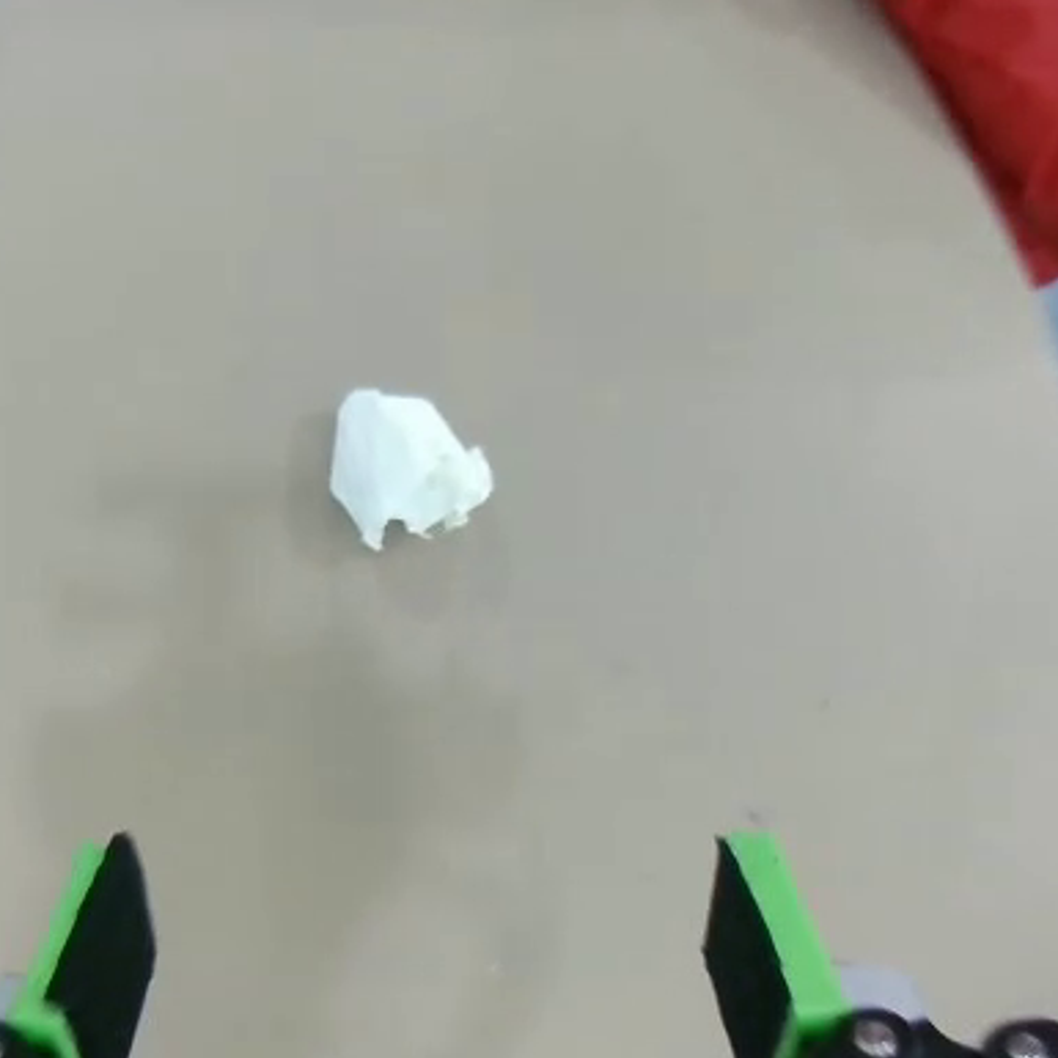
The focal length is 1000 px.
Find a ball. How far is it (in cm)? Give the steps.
Position in the image: (405, 468)
Edges: (335, 414), (457, 529)
Span in pixels = sqrt((457 - 335)**2 + (529 - 414)**2) = 168 px
True span ~ 5.5 cm
Distance = focal length * true span / span in pixels = 1000 * 5.5 / 168 = 32.7 cm
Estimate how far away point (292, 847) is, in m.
0.325
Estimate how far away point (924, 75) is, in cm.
40.4
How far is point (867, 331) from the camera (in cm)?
38.4
